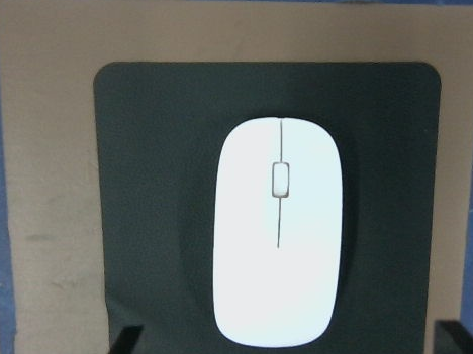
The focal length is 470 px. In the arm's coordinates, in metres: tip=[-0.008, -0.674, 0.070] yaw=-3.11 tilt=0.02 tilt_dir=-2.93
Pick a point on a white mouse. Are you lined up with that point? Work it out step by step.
White mouse: at (278, 229)
Where the gripper would land: (276, 277)
Error right in the image ≈ 0.001 m
Error up in the image ≈ 0.024 m
Image right, in the arm's axes = (cos(yaw), sin(yaw)) = (cos(-3.11), sin(-3.11)) = (-1.000, -0.032)
Image up, in the arm's axes = (-sin(yaw), cos(yaw)) = (0.032, -1.000)
Move = error right × image right + error up × image up = 0.001 × (-1.000, -0.032) + 0.024 × (0.032, -1.000) = (0.000, -0.024) m
Goal = tip + move = (-0.008, -0.674) + (0.000, -0.024) = (-0.008, -0.698) m
Distance to move = √(0.000² + (-0.024)²) = 0.024 m
Lined up (within 0.02 m)? 0.024 ≥ 0.02, so no
